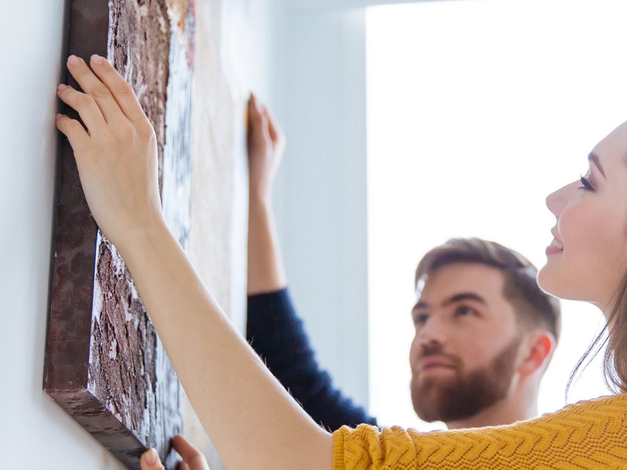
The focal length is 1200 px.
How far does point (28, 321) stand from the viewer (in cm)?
100

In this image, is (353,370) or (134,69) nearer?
(134,69)

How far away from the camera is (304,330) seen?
1991 mm

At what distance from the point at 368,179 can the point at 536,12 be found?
495 mm

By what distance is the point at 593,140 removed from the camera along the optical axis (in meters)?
2.38

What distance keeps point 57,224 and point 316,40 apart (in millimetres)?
1506

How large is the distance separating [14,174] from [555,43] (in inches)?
65.6

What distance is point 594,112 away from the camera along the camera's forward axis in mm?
2391

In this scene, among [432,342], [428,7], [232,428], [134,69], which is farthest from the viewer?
[428,7]

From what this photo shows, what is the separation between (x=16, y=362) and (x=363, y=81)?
1595 millimetres

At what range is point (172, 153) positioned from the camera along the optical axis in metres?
1.36

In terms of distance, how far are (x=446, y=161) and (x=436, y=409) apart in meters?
0.60

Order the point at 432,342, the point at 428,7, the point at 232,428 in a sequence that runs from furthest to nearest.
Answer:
the point at 428,7 > the point at 432,342 > the point at 232,428

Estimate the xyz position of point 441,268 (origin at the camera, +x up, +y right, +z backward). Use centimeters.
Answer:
(-6, 23, -212)

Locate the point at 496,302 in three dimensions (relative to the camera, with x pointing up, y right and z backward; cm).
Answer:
(-12, 31, -204)

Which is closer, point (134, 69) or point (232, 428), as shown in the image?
point (232, 428)

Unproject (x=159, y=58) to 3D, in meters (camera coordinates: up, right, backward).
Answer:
(0.19, -0.16, -1.31)

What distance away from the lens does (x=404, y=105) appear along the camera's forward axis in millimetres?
2469

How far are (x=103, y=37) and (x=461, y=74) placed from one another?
4.72 ft

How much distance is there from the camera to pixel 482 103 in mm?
2432

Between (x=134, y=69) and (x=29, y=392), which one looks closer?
(x=29, y=392)

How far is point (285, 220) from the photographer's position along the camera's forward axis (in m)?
2.39

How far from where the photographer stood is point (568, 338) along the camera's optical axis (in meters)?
2.23
